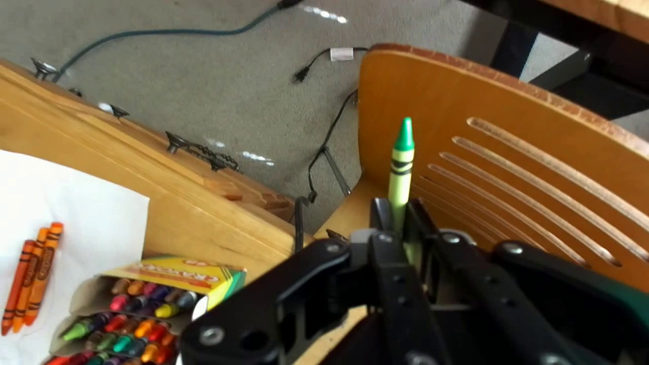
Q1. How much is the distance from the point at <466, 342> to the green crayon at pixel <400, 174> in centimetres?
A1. 8.6 cm

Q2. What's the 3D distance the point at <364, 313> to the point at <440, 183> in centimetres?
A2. 21.8 cm

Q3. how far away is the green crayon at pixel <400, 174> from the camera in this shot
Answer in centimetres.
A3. 16.1 cm

